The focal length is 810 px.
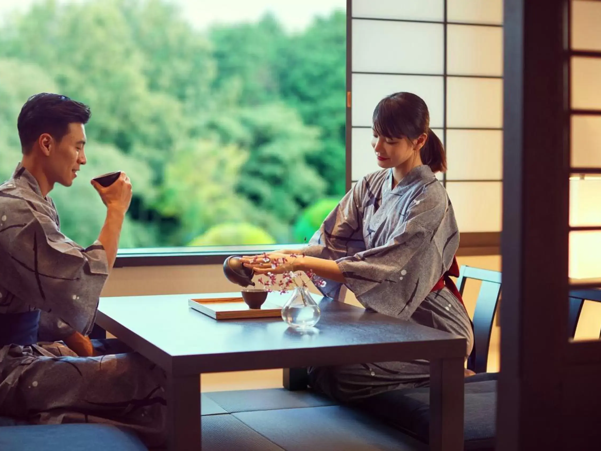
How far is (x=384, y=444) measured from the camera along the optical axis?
95.1 inches

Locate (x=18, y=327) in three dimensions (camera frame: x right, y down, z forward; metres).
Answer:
(-0.79, 0.29, 2.26)

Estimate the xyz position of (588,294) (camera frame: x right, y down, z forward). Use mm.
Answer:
(892, 215, 2548)

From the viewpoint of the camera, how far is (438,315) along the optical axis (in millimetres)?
2782

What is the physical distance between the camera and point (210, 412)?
2914 mm

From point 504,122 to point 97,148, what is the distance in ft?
37.9

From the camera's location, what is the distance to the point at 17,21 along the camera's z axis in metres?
11.7

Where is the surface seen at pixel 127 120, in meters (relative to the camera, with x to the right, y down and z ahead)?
(-2.63, -1.60, 12.28)

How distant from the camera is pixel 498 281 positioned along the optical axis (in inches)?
115

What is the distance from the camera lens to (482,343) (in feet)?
9.98

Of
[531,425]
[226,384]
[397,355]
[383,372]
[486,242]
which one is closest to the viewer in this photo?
[531,425]

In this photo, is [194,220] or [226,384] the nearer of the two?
[226,384]

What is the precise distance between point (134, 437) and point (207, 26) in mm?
11557

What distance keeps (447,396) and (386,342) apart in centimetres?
24

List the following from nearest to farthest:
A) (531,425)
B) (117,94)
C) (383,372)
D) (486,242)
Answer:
(531,425) < (383,372) < (486,242) < (117,94)

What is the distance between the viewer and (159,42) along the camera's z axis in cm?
1260

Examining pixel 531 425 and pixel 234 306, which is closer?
pixel 531 425

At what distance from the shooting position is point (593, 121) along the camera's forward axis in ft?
3.67

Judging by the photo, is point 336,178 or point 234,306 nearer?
point 234,306

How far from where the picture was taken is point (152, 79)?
495 inches

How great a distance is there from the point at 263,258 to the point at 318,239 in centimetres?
55

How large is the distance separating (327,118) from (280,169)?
1132 mm

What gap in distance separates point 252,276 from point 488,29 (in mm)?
3199
